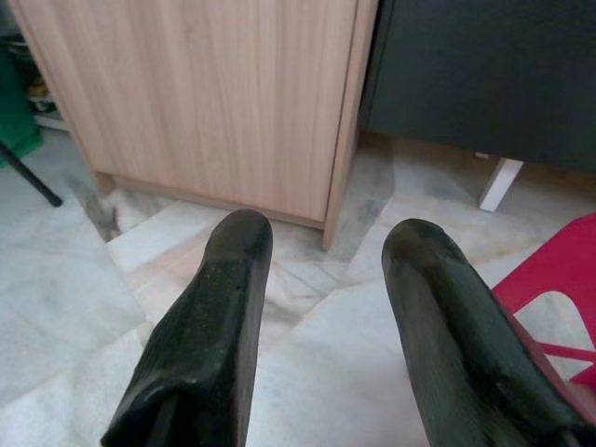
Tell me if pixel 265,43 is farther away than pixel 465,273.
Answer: Yep.
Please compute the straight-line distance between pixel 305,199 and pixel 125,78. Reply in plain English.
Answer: 38.4 cm or so.
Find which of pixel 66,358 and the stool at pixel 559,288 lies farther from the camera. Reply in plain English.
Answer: pixel 66,358
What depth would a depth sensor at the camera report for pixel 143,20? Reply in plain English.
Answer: It's 56.7 cm away.
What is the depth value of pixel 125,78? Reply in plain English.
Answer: About 65.0 cm from the camera.
